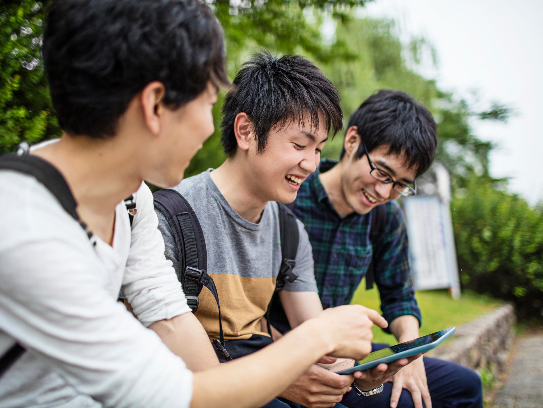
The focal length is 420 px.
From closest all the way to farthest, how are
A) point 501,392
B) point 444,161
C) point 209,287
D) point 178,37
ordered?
1. point 178,37
2. point 209,287
3. point 501,392
4. point 444,161

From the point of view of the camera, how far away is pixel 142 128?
1093 millimetres

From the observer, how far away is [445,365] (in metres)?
2.31

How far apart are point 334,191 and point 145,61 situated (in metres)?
1.80

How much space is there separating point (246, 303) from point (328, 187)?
3.61 ft

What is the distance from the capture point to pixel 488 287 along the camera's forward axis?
7.27 metres

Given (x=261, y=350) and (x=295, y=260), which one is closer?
(x=261, y=350)

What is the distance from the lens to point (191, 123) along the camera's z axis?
1141mm

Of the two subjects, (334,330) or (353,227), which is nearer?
(334,330)

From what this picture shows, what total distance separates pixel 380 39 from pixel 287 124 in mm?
14380

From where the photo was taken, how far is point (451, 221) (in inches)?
311

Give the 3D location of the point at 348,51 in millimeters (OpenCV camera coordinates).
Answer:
(1128, -2229, 6171)

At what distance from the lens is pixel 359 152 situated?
261cm

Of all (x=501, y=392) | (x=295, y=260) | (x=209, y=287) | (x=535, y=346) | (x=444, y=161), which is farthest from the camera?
(x=444, y=161)

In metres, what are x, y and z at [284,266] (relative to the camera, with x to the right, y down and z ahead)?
(0.06, 0.31, 2.08)

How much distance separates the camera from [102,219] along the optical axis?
1.18 metres

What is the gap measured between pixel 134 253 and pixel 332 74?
1225cm

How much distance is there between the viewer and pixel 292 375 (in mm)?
1088

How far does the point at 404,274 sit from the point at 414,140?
827mm

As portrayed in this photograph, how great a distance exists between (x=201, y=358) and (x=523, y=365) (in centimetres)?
498

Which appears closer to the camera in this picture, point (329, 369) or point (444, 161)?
point (329, 369)

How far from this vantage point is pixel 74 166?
1.08 m

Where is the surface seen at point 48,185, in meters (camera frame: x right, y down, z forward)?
(-0.50, -0.04, 0.96)
